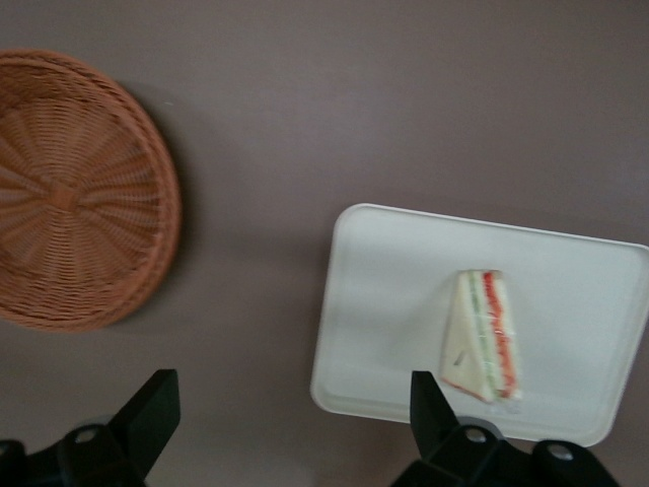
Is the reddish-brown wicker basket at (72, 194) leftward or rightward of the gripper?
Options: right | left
left
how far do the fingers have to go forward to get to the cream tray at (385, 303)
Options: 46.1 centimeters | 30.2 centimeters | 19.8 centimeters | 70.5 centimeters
30.2 centimeters
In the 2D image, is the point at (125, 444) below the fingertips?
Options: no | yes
yes
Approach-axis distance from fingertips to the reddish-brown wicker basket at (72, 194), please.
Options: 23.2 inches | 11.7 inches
11.7 inches
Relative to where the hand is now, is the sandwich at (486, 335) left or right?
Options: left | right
right
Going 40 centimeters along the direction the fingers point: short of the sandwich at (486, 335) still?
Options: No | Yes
No
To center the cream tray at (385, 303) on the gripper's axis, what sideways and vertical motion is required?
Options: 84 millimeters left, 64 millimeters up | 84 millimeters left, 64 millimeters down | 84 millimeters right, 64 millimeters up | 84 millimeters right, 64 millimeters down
84 millimeters right, 64 millimeters down
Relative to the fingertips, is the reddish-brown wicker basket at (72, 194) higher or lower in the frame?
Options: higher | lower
higher
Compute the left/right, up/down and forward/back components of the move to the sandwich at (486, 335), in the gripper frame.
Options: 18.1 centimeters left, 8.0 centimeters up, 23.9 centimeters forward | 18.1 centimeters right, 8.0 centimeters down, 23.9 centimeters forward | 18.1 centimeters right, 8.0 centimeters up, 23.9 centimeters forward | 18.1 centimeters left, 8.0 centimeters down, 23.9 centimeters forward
18.1 centimeters right, 8.0 centimeters down, 23.9 centimeters forward
